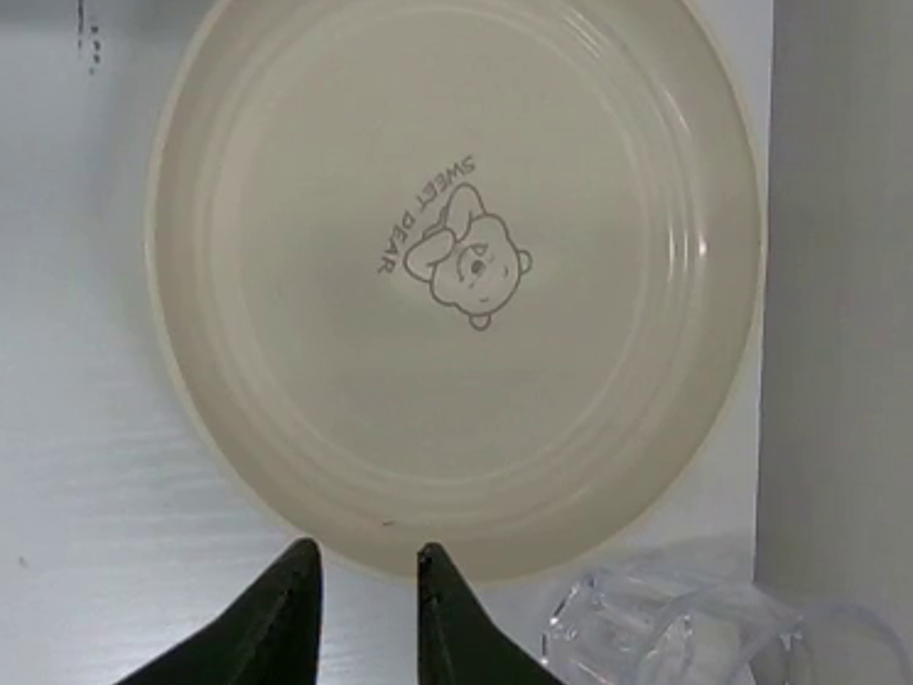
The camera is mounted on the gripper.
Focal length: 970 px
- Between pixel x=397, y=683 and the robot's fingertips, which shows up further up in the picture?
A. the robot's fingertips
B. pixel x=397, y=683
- A
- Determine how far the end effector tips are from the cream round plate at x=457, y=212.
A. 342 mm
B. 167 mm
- B
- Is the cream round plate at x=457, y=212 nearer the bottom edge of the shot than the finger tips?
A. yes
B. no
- B
